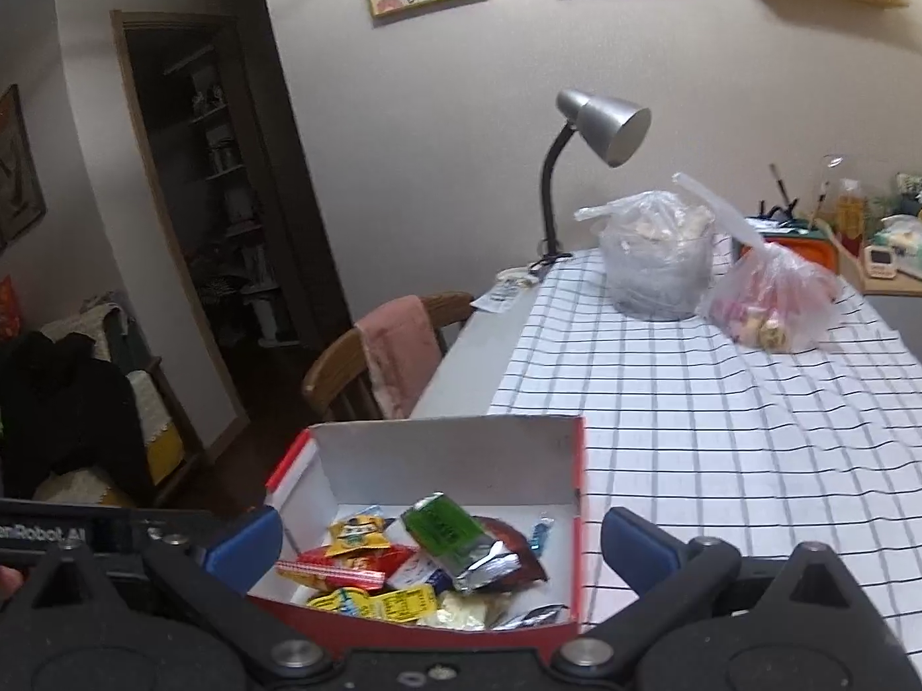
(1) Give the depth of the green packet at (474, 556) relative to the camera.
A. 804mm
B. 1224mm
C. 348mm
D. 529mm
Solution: C.
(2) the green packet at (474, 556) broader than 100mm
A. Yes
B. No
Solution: B.
